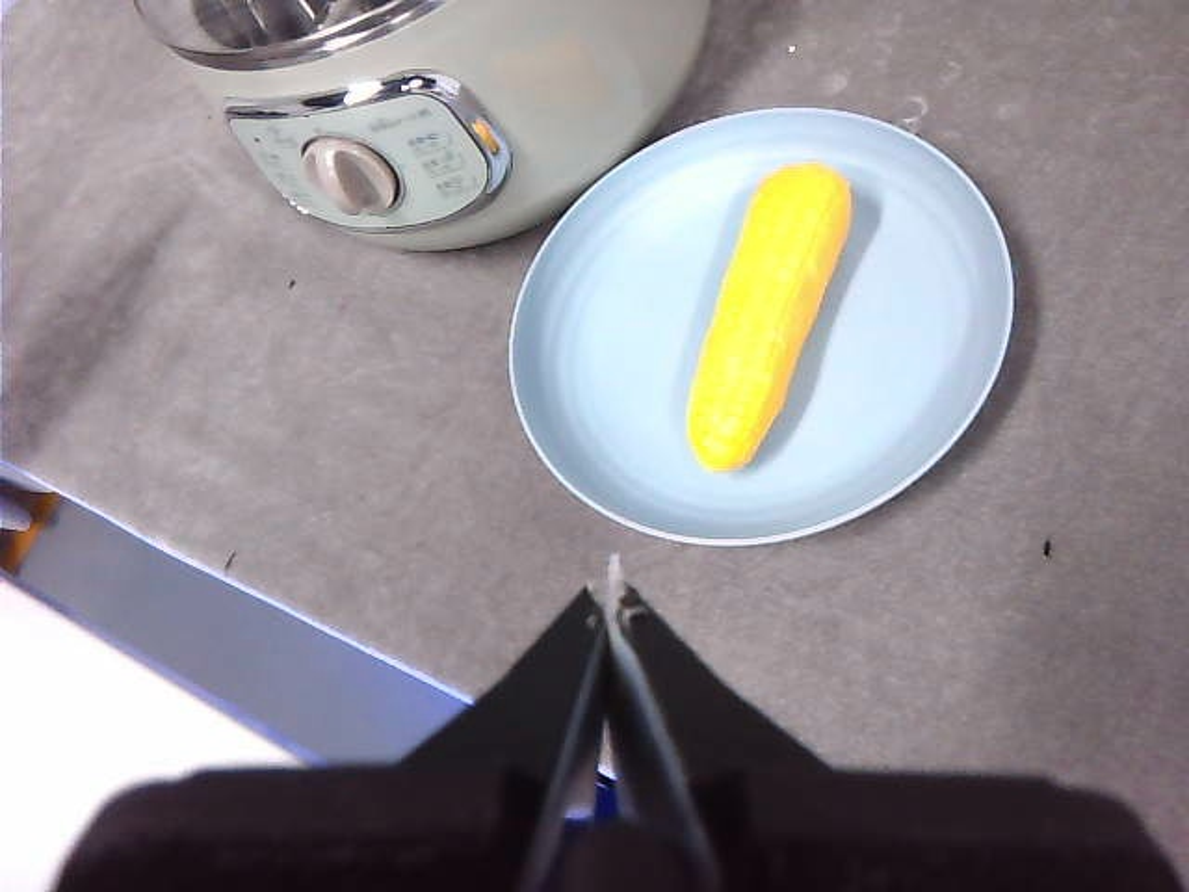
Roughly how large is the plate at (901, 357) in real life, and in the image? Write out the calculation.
Actual span ≈ 19.9 cm
Edge pixels: (511, 327), (1009, 327)
Span in the image = 1009 - 511 = 498 px
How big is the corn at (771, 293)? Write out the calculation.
Actual span ≈ 13.1 cm
Edge pixels: (709, 469), (817, 164)
Span in the image = √((817 - 709)² + (469 - 164)²) = 324 px
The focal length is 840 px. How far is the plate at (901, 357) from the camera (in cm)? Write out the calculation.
Depth = focal length · actual span / span in the image = 840 · 19.9 / 498 = 33.6 cm
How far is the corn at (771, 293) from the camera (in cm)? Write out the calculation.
Depth = focal length · actual span / span in the image = 840 · 13.1 / 324 = 34.0 cm
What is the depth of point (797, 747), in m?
0.085
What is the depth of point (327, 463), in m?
0.404
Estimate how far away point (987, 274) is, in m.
0.317
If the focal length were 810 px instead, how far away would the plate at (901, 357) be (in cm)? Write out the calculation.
Depth = focal length · actual span / span in the image = 810 · 19.9 / 498 = 32.4 cm
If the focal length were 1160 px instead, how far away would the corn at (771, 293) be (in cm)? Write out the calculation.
Depth = focal length · actual span / span in the image = 1160 · 13.1 / 324 = 46.9 cm
